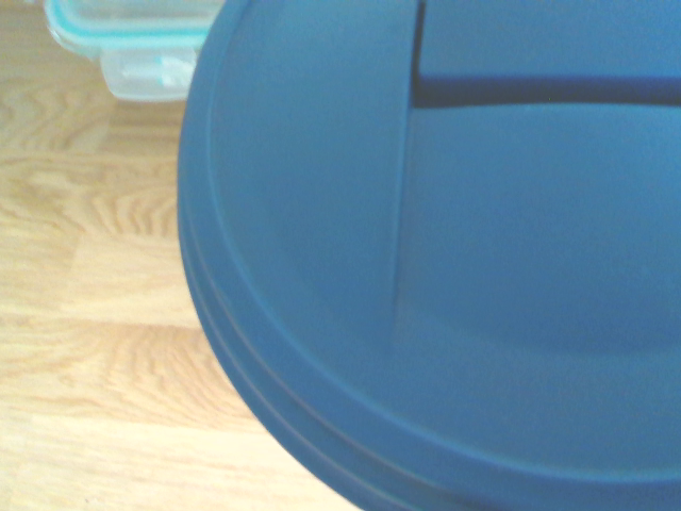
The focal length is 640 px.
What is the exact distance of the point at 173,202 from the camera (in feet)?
1.20

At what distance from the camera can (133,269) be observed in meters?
0.35

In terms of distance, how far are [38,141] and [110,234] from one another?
0.261ft

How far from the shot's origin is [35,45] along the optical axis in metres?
0.41

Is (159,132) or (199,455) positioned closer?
(199,455)

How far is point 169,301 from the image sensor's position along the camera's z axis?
1.138ft

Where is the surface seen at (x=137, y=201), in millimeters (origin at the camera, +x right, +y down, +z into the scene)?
(-116, -27, 369)

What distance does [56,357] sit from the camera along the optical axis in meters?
0.34

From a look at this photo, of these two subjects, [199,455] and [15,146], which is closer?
[199,455]

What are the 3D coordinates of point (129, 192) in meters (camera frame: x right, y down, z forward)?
(-0.122, -0.033, 0.372)

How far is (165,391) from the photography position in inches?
13.00

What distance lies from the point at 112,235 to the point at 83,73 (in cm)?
11.2

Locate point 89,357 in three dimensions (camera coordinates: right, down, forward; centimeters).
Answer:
(-13.1, 5.6, 33.9)

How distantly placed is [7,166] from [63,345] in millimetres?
118

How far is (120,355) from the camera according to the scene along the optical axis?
0.34 m

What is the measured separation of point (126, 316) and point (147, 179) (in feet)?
0.27

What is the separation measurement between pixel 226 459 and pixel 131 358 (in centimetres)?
7.3

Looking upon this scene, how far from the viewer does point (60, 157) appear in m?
0.38

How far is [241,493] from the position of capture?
311 millimetres

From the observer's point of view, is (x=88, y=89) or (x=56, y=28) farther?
(x=88, y=89)

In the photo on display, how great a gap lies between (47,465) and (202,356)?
0.299 feet
